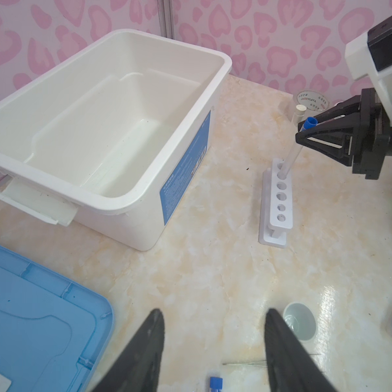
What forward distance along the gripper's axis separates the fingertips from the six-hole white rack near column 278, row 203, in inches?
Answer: About 10.2 inches
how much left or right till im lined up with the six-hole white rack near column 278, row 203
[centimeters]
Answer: 11.6 centimeters to the right
